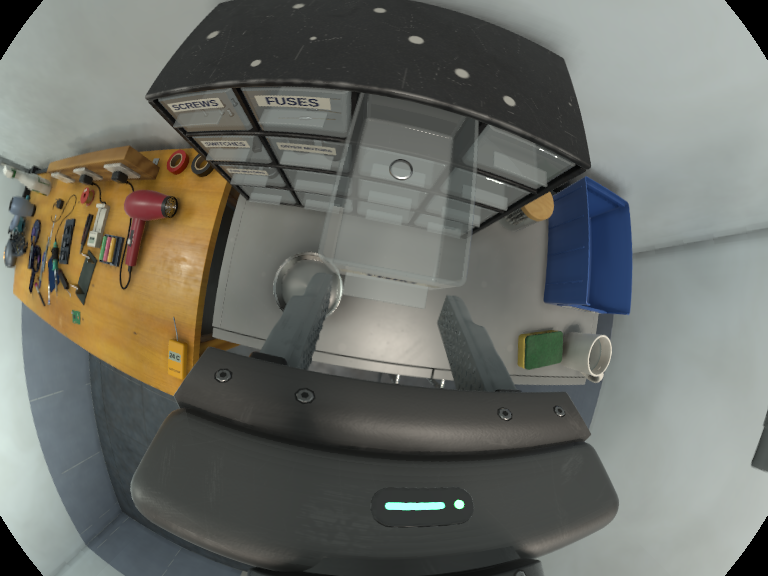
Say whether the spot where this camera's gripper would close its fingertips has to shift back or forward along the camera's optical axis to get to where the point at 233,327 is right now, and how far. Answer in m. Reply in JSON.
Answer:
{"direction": "forward", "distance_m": 0.260}

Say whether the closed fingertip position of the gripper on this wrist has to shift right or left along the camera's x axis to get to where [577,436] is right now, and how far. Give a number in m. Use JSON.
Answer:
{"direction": "right", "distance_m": 0.052}

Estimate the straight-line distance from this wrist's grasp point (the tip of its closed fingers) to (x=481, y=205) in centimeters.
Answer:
22.2

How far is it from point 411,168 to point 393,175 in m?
0.02

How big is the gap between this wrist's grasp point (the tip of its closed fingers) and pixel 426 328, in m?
0.31

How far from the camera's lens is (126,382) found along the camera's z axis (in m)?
1.06

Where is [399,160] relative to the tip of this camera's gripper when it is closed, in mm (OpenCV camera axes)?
(11, -116, 61)

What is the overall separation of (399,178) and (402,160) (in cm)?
1.8

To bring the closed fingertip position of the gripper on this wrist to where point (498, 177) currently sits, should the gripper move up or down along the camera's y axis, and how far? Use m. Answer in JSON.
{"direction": "up", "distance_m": 0.115}

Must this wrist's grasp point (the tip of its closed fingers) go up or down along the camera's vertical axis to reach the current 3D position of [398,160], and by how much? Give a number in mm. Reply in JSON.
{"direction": "up", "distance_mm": 116}

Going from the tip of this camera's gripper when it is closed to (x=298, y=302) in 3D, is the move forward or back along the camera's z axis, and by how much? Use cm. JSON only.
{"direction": "back", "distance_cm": 4.1}

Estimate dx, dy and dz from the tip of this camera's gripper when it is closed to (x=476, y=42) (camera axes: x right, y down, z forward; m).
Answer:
(0.080, -0.225, 0.006)

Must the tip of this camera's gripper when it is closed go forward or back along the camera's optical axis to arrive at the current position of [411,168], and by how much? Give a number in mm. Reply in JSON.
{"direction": "forward", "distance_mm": 61}

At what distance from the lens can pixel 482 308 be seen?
18.02 inches

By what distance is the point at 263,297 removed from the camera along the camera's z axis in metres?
0.42

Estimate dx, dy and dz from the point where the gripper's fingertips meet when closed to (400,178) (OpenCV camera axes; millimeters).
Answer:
(12, -99, 60)

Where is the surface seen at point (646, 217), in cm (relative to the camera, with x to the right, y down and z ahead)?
(65.6, -17.6, 42.6)

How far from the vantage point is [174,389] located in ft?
1.52

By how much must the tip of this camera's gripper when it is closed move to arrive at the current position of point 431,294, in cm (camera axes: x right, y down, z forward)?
(7.8, 0.4, 29.7)
